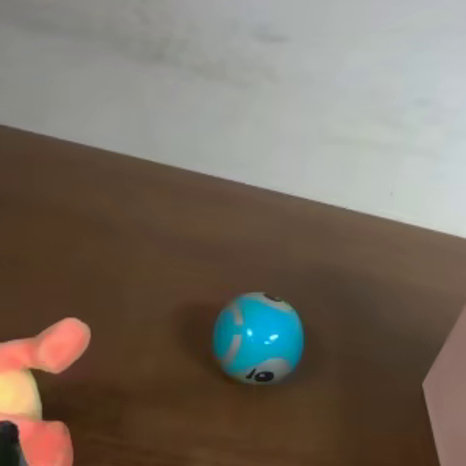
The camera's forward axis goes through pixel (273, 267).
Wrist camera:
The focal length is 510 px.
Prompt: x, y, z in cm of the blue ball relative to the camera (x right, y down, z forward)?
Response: (-0.9, 3.6, 31.2)

